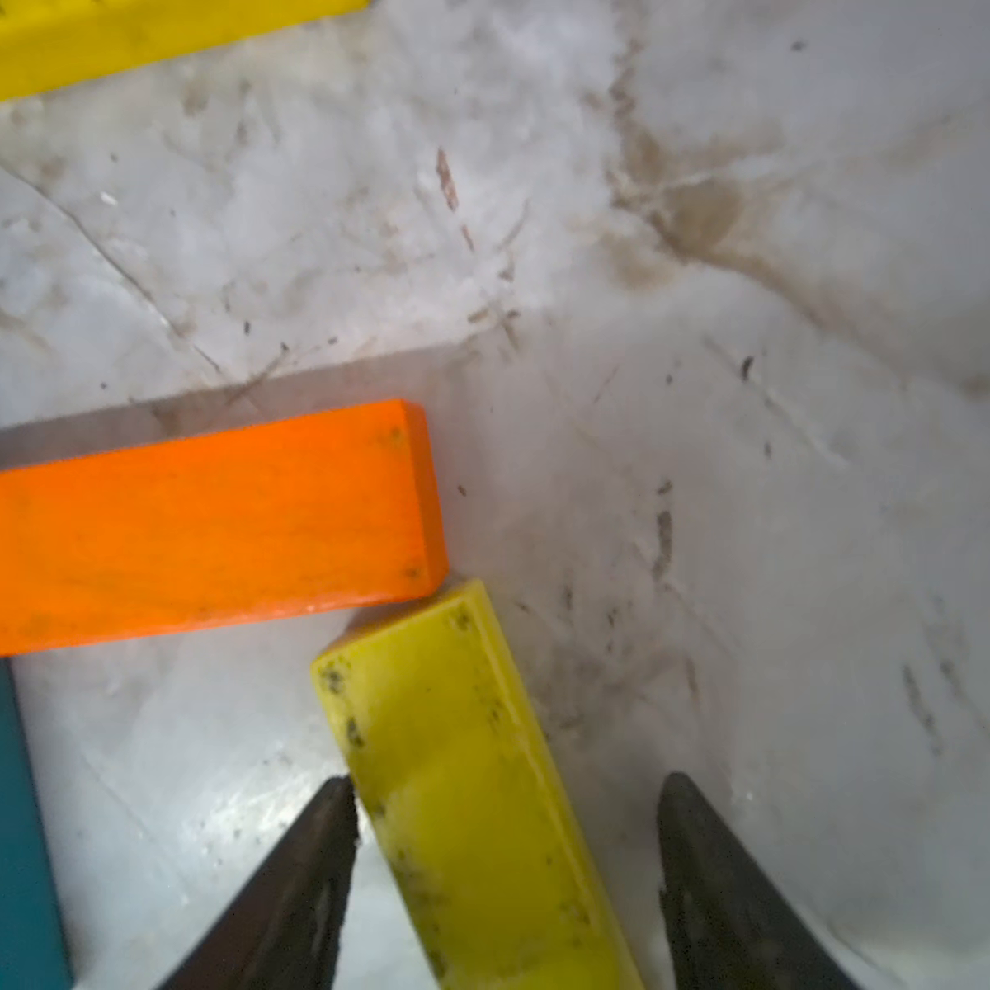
- Tell me whether the hand should shift up or down, as the wrist camera sees it, to point at the slanted yellow block at column 464, row 773.
[A] up
[B] down
- [A]
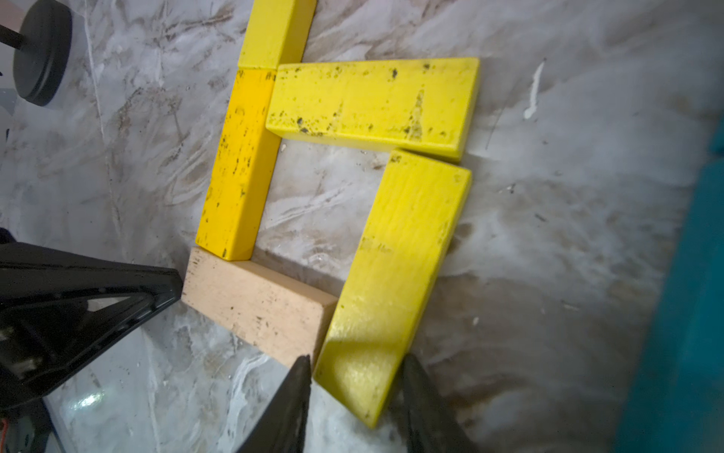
- Tell me whether the hand should shift up or down, as the wrist camera sees it, to point at the short yellow wooden plank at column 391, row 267.
[A] down
[B] up
- [B]
